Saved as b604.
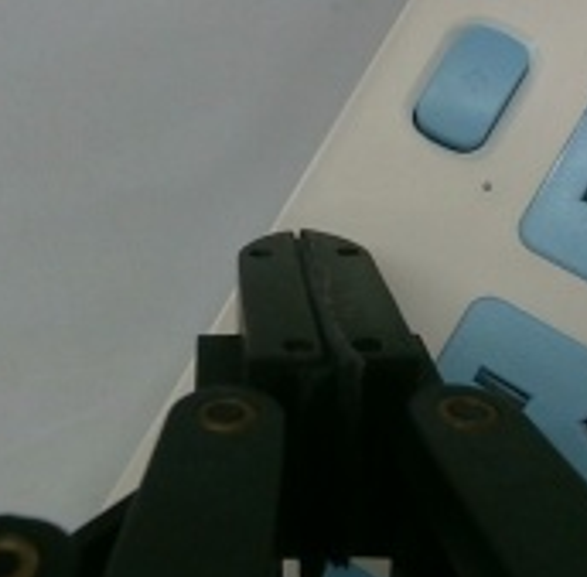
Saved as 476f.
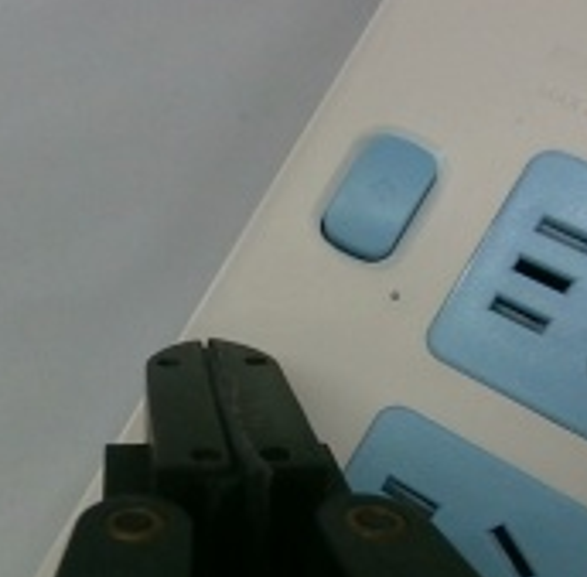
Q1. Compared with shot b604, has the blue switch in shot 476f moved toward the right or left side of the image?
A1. left

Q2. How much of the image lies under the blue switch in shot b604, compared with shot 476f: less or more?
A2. more

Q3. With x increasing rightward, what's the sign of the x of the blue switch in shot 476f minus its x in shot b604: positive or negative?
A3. negative

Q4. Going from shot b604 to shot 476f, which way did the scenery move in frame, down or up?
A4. down

